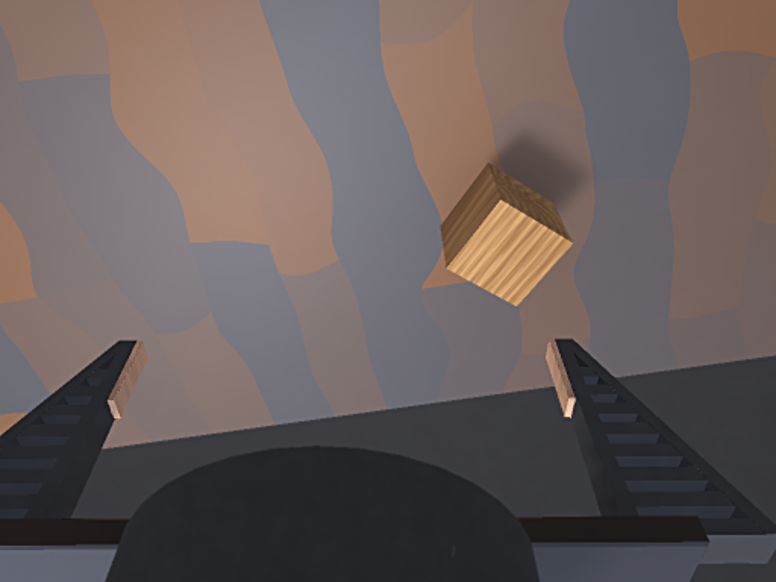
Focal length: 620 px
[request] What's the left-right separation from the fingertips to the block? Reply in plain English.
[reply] About 3.1 inches to the right, I think.
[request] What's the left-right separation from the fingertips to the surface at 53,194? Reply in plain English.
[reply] About 8.0 inches to the left, I think.
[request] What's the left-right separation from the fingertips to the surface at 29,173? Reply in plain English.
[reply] About 8.4 inches to the left, I think.
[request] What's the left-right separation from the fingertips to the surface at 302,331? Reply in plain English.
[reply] About 2.0 inches to the left, I think.
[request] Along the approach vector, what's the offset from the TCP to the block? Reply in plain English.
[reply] About 7.2 inches.
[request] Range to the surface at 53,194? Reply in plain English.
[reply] Roughly 15.7 inches.
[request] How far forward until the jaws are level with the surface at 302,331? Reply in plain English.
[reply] Around 9.2 inches to go.
